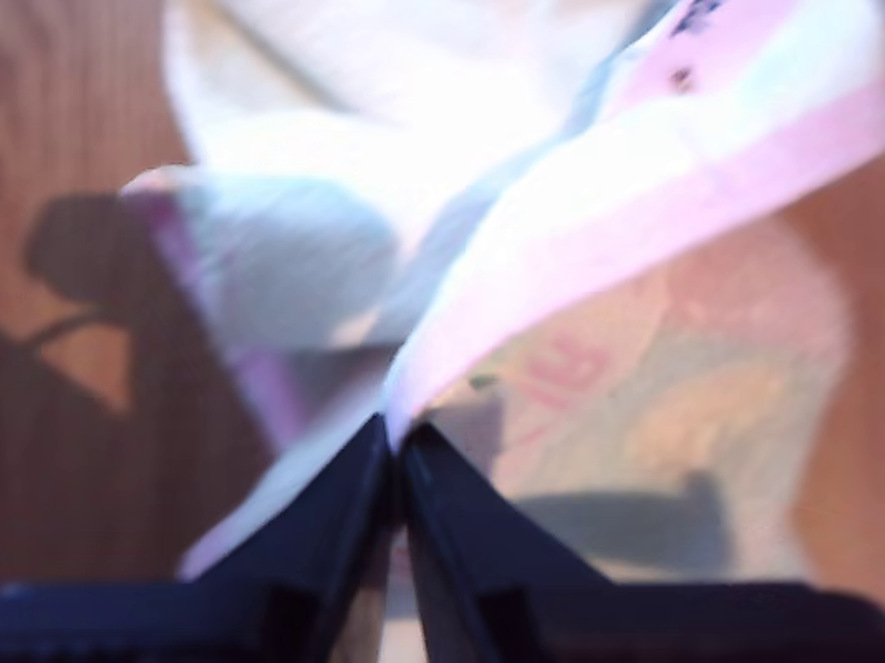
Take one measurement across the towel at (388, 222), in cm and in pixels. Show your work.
Physical size ≈ 18.0 cm
Edges: (149, 222), (806, 224)
Size in the image = √((806 - 149)² + (224 - 222)²) = 657 px
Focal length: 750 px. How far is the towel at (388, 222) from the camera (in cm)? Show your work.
Depth = focal length · physical size / size in the image = 750 · 18.0 / 657 = 20.5 cm
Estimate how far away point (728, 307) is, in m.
0.190
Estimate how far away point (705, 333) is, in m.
0.187
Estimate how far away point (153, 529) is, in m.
0.203
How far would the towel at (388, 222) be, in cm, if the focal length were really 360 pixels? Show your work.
Depth = focal length · physical size / size in the image = 360 · 18.0 / 657 = 9.9 cm
